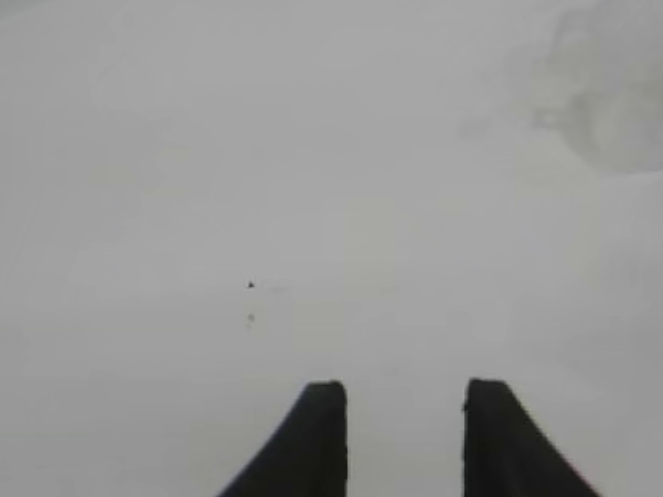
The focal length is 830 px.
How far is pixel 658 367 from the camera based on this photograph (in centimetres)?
36.3

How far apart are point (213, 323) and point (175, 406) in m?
0.046

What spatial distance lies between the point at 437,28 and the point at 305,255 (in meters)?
0.186

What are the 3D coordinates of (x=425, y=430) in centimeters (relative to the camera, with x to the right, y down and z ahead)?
(4.2, 8.2, 37.0)

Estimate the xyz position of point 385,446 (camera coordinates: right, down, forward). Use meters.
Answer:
(0.024, 0.089, 0.369)

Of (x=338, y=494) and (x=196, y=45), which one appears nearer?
(x=338, y=494)

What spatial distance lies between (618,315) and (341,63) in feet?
0.779

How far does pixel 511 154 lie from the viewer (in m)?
0.451

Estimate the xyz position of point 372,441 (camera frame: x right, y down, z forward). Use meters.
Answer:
(0.018, 0.087, 0.372)

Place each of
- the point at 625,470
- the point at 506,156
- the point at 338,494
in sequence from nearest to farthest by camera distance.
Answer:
the point at 338,494 < the point at 625,470 < the point at 506,156

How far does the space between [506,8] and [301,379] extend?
0.279m

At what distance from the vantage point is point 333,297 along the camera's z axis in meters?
0.419

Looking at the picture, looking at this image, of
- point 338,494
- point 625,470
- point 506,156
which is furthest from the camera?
point 506,156

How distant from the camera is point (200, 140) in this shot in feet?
1.631

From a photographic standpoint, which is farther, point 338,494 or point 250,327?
point 250,327

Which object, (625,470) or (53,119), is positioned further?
(53,119)

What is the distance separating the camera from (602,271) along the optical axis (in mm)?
397

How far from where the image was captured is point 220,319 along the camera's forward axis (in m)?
0.424

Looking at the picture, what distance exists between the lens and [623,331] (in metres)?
0.377

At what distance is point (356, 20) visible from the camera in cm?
53.8

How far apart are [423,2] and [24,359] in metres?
0.322

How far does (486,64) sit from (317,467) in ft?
1.425

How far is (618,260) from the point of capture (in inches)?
15.70
